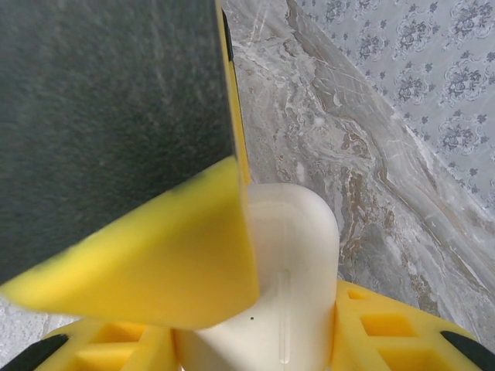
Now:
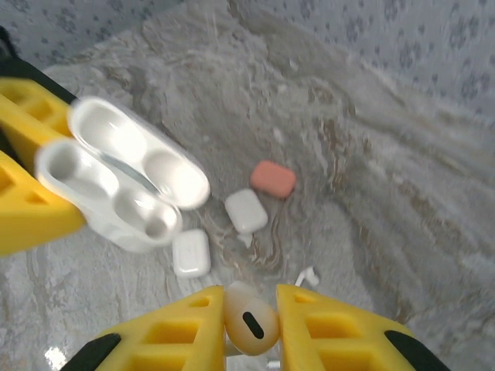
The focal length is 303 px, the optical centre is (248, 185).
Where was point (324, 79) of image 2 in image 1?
[363, 129]
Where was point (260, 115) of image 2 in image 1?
[287, 142]
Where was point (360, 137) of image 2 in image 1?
[384, 206]
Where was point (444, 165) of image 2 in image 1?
[461, 269]
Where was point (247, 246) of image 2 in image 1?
hidden
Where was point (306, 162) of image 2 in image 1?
hidden
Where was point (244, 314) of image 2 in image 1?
moved
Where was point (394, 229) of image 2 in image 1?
hidden
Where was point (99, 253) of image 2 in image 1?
hidden
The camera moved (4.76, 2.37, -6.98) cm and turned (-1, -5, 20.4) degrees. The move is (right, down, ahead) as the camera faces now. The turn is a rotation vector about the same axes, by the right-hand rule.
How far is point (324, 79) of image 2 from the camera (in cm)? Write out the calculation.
In image 1: (363, 129)
Lens distortion: small
Corrected for the turn = (363, 129) rotated by (1, 5, -20.4) degrees = (365, 79)
Shift in x = 365 - 324 = 41 px
Pixels from centre = 365 - 248 = 117 px
Depth = (focal length × move right - pixels from centre × move ahead) / shift = (303 × 4.76 - 117 × (-6.98)) / 41 = (1442.28 - (-816.66)) / 41 = 2258.94 / 41 = 55.1 cm
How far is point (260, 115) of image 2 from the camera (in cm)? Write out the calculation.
In image 1: (287, 142)
Lens distortion: small
Corrected for the turn = (287, 142) rotated by (1, 5, -20.4) degrees = (295, 120)
Shift in x = 295 - 260 = 35 px
Pixels from centre = 295 - 248 = 47 px
Depth = (focal length × move right - pixels from centre × move ahead) / shift = (303 × 4.76 - 47 × (-6.98)) / 35 = (1442.28 - (-328.06)) / 35 = 1770.34 / 35 = 50.6 cm
